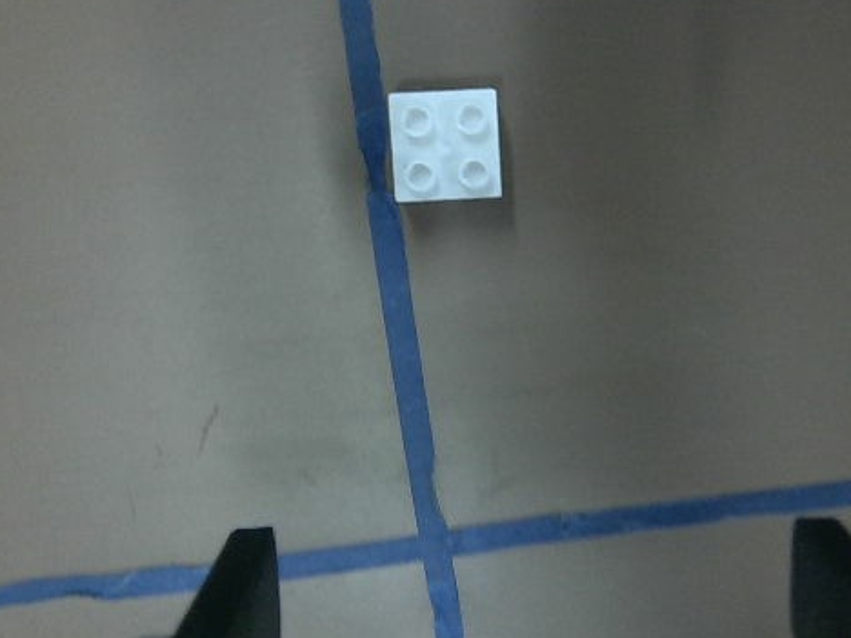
<question>Would you say the end effector should go up or down, in its camera view, to point directly at the small white studded plastic brick?</question>
<answer>Up.</answer>
<question>Suppose you drive the end effector forward by 4 centimetres. Would you still come up short of the small white studded plastic brick? (yes/no)</question>
<answer>Yes.</answer>
<question>What's the lateral misalignment of the small white studded plastic brick relative to the jaws in cm? No need to be exact. Say it as you would aloud.</question>
<answer>Left: two centimetres.</answer>
